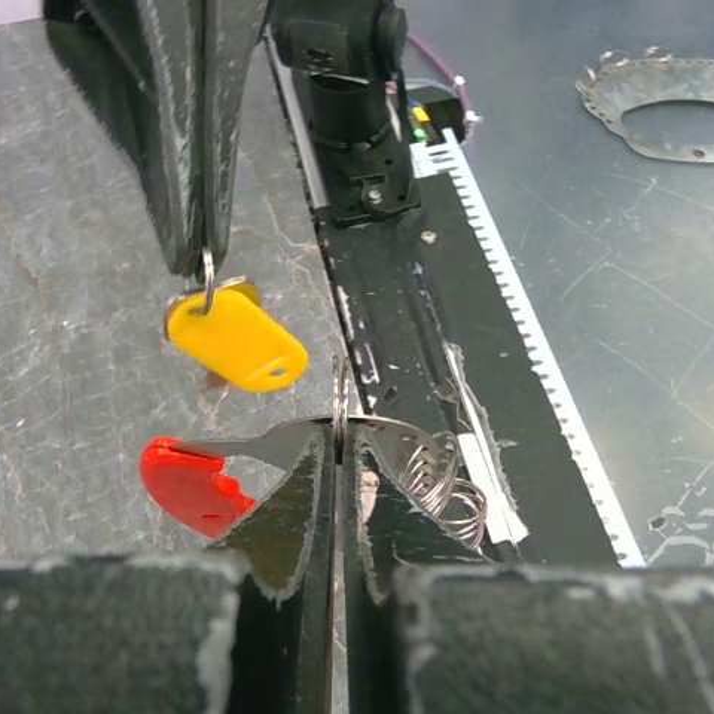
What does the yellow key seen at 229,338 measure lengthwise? ~3.1 centimeters.
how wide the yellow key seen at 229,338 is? ~1.9 centimeters.
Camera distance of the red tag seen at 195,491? ~17.2 centimeters.
